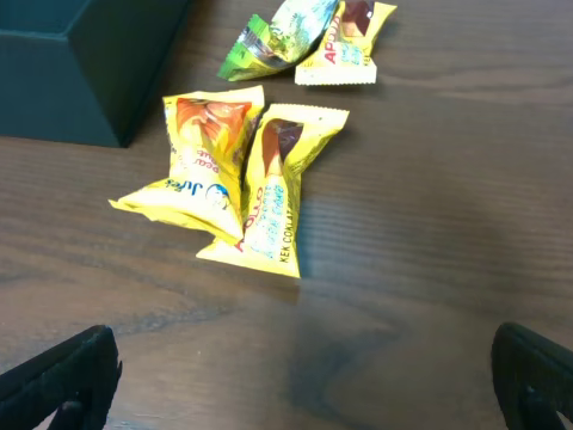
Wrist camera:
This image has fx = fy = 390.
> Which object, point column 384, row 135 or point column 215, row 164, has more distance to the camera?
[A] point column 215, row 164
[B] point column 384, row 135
B
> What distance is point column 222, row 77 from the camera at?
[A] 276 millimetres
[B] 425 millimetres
A
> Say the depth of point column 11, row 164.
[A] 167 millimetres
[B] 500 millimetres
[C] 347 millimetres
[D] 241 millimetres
D
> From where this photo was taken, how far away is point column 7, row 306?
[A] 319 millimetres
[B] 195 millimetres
B
